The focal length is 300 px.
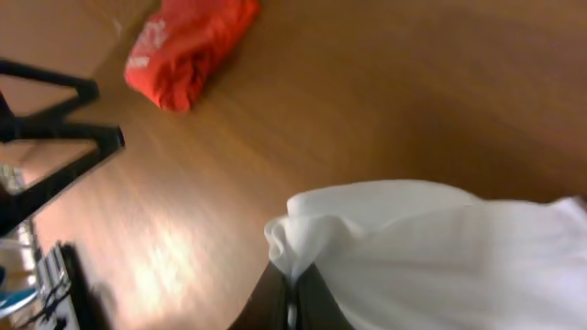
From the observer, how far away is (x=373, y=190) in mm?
302

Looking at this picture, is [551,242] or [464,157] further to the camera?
[464,157]

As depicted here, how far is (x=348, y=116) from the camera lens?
0.355 m

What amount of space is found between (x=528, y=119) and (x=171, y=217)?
428 mm

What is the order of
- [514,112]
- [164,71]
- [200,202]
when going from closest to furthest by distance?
1. [514,112]
2. [200,202]
3. [164,71]

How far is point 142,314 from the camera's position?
37.2cm

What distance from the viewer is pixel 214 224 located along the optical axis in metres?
0.378

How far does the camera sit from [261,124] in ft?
1.345

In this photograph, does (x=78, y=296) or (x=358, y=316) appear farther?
(x=78, y=296)

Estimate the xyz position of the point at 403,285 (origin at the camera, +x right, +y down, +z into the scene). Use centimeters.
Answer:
(9.8, 10.6, 25.8)

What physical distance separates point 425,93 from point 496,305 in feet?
0.692

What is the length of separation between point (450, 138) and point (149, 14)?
0.726 m

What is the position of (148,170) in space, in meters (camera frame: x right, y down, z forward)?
(-0.229, 0.011, 0.475)

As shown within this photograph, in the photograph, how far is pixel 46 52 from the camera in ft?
2.120

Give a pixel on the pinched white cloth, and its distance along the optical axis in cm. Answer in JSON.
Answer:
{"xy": [367, 238], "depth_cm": 27.1}

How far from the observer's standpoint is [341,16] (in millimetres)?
425

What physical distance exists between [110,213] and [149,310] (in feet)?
0.613

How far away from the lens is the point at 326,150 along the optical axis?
1.150ft
